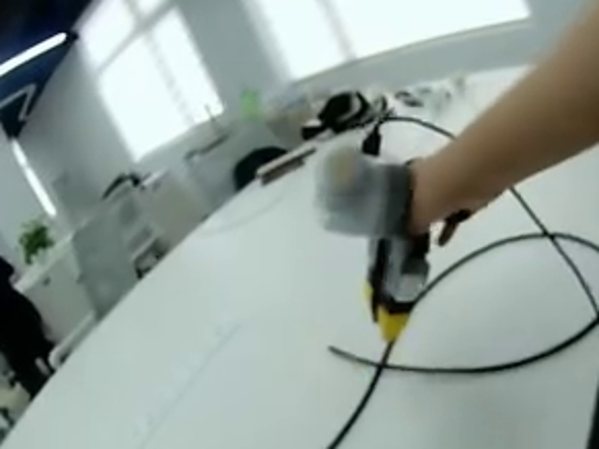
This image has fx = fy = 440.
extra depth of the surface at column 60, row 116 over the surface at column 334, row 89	195 cm
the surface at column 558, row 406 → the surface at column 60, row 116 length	561 cm
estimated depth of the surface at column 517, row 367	38 cm
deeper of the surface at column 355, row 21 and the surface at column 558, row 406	The surface at column 355, row 21
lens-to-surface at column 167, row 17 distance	321 cm
